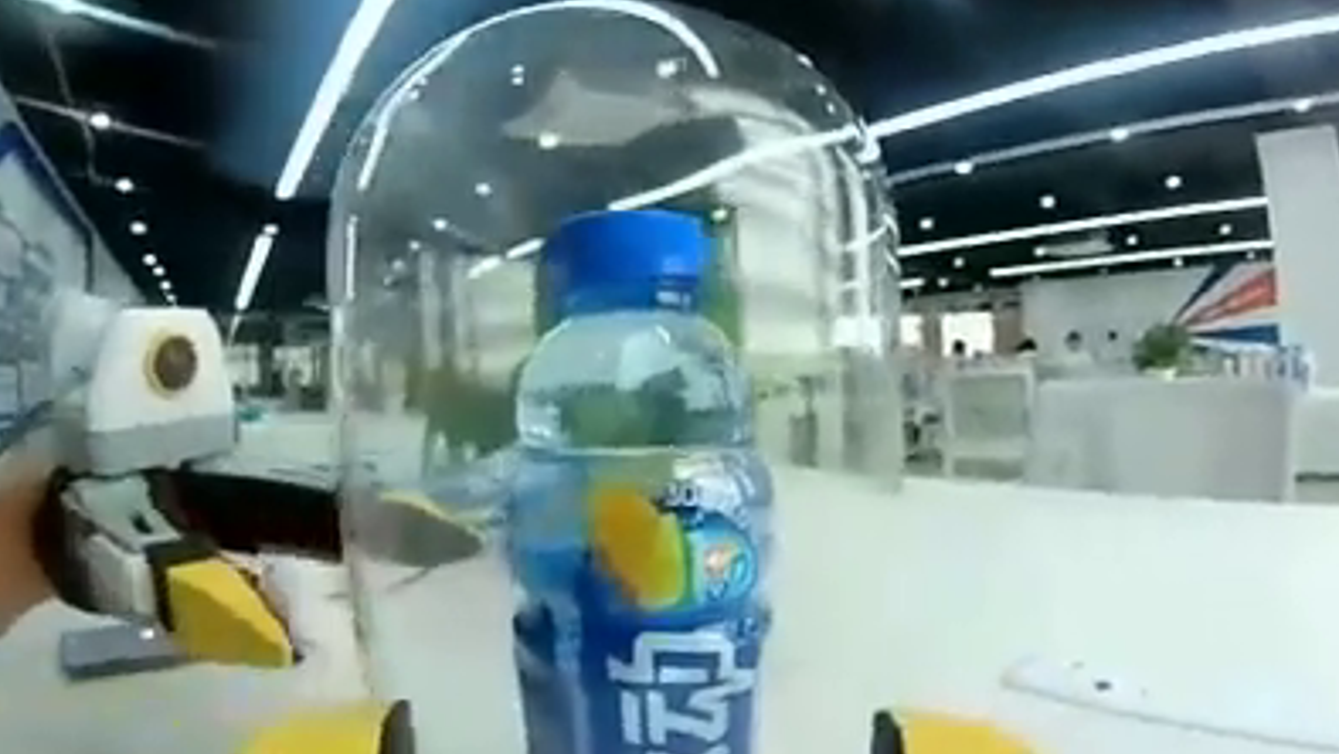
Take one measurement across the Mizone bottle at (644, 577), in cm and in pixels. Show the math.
True size ≈ 6.4 cm
Edge pixels: (511, 577), (766, 577)
Size in the image = 766 - 511 = 255 px
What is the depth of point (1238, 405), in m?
0.755
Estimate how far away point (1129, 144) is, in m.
3.965
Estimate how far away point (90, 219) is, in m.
4.407
